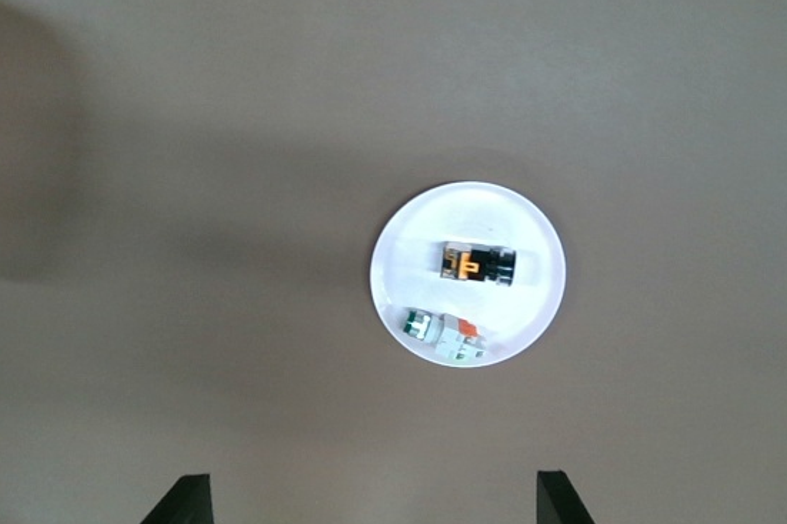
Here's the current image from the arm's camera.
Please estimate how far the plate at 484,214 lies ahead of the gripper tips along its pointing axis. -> 370 millimetres
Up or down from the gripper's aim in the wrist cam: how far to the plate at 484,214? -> up 81 millimetres
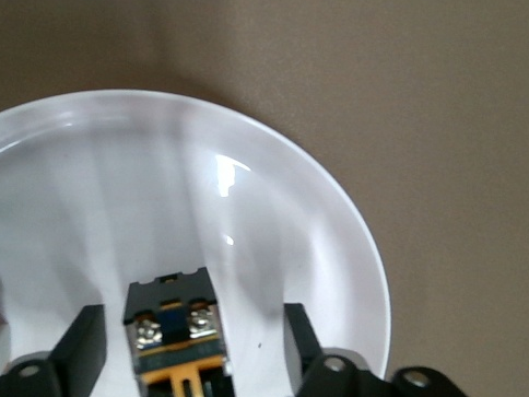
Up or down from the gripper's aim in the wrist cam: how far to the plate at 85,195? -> up 52 millimetres
